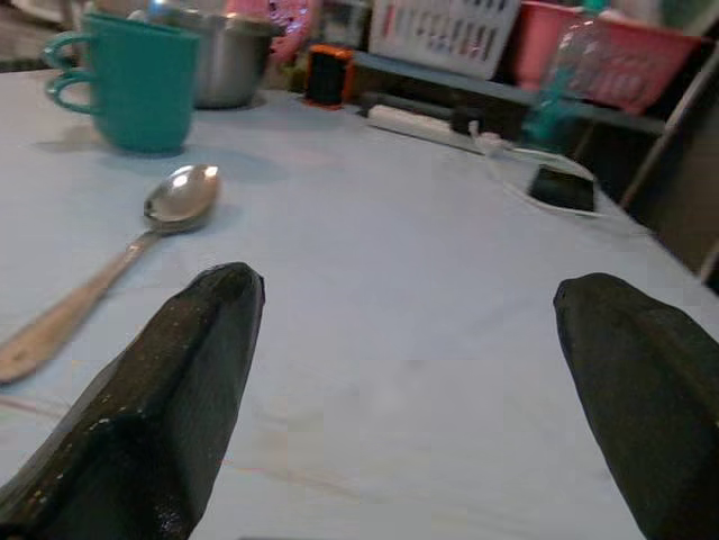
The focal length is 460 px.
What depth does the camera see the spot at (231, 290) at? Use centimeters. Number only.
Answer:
8
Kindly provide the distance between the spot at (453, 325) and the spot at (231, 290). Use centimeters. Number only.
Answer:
18
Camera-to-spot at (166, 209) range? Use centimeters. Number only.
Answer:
27
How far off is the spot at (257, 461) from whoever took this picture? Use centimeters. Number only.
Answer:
15
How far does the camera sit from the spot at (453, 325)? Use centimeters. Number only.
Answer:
25
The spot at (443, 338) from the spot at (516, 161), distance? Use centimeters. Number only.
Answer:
47
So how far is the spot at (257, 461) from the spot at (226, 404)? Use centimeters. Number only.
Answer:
9
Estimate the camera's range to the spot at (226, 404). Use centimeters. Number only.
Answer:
8
